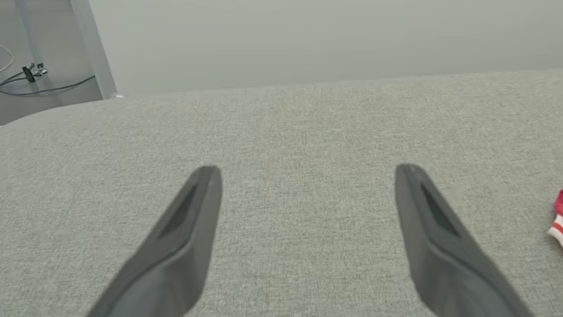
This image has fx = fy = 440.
What's the depth of the surface at (x=542, y=244) in this frame?
(A) 2.8 centimeters
(B) 24.3 centimeters
(C) 11.9 centimeters
(D) 5.8 centimeters
(B)
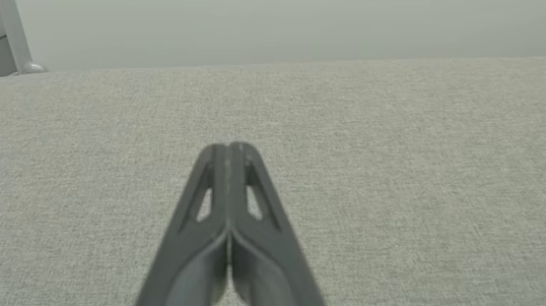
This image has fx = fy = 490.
What's the depth of the surface at (x=482, y=6) in this frame?
(A) 68.6 centimeters
(B) 30.8 centimeters
(C) 102.2 centimeters
(D) 46.0 centimeters
(A)
